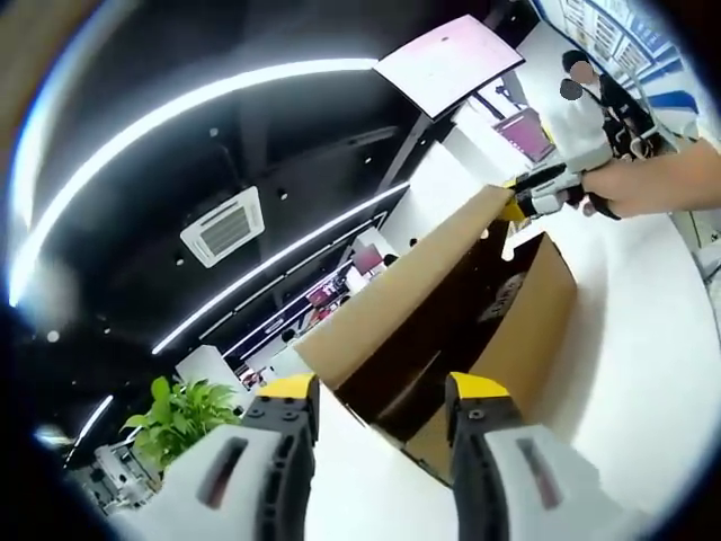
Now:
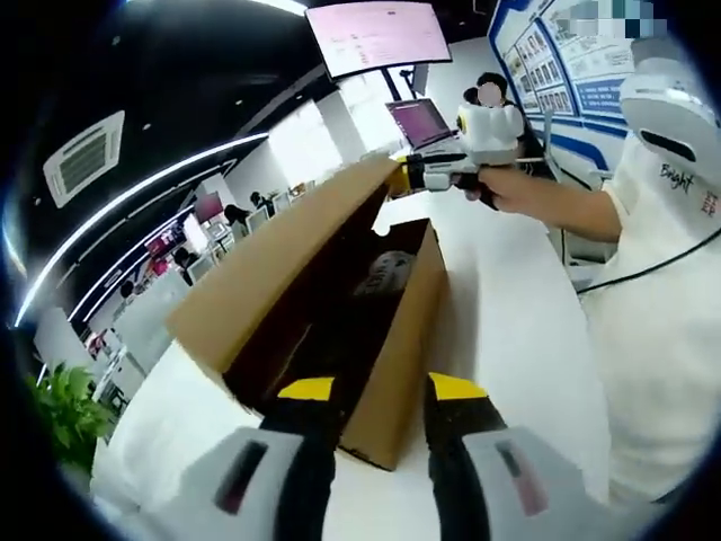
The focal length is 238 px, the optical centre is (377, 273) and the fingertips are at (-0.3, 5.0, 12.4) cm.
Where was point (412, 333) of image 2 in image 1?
[523, 349]
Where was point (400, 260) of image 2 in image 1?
[522, 281]
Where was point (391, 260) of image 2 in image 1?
[516, 283]
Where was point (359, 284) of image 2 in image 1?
[486, 310]
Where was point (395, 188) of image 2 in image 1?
[514, 219]
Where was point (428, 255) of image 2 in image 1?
[546, 269]
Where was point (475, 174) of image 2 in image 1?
[579, 185]
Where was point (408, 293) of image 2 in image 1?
[515, 308]
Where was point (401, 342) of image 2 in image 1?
[505, 358]
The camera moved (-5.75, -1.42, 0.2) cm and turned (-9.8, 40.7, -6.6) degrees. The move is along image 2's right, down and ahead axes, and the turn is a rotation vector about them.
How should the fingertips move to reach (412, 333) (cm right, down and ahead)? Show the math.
Same point in image 1: (523, 349)
Lens distortion: too large to triangulate
Estimated depth ≈ 21.2 cm
Right of the camera = (x - centre x) × depth / focal length = (412 - 377) × 21.2 / 238 = 3.1 cm
Down from the camera = (y - centre y) × depth / focal length = (333 - 273) × 21.2 / 238 = 5.3 cm
From the fingertips = (right, down, depth) - fingertips = (3.1, 5.3, 21.2) - (-0.3, 5.0, 12.4) = (3.4, 0.3, 8.8) cm
Between the fingers? no
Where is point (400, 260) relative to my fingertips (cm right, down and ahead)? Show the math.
Same point in image 1: (522, 281)
Lens distortion: too large to triangulate
Estimated depth ≈ 31.3 cm
Right of the camera = (x - centre x) × depth / focal length = (400 - 377) × 31.3 / 238 = 3.0 cm
Down from the camera = (y - centre y) × depth / focal length = (260 - 273) × 31.3 / 238 = -1.7 cm
From the fingertips = (right, down, depth) - fingertips = (3.0, -1.7, 31.3) - (-0.3, 5.0, 12.4) = (3.3, -6.7, 18.9) cm
Between the fingers? no
